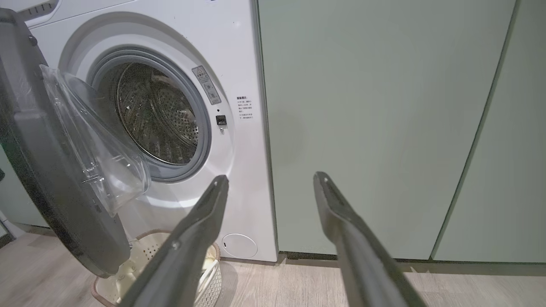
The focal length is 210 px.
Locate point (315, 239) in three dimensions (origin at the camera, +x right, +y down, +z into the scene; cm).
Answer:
(11.8, 23.5, 56.1)

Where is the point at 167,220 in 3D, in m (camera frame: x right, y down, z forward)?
(-0.308, 0.203, 0.618)

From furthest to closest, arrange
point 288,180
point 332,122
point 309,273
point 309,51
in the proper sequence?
point 309,273
point 288,180
point 332,122
point 309,51

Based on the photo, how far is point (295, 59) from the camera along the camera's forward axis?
1.219ft

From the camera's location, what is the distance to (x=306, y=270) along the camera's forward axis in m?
0.63

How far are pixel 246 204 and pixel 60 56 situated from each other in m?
0.54

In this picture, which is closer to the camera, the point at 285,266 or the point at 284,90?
the point at 284,90

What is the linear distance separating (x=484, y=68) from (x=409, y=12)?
169mm

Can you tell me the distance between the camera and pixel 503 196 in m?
0.44

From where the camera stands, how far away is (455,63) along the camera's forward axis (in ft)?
1.13

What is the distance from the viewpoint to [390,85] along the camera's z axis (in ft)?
1.22

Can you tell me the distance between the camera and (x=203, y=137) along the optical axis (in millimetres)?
488

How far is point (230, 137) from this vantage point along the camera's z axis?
1.565 ft

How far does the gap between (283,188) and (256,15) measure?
1.167 ft

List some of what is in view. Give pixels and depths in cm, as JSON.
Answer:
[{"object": "white front-loading washing machine", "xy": [250, 64], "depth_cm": 38.5}]

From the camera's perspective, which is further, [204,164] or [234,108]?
[204,164]

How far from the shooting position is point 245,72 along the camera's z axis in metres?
0.39

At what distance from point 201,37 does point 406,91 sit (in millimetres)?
385
